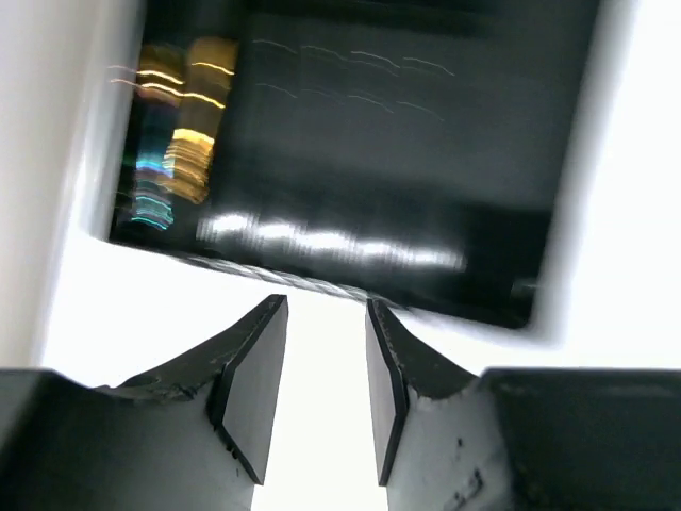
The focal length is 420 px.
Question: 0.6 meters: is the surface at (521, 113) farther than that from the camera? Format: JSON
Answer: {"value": false}

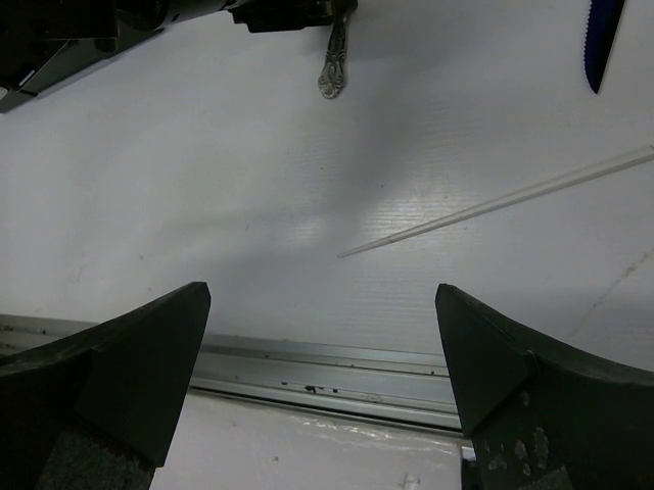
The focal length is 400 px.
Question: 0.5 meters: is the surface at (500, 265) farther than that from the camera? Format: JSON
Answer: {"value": false}

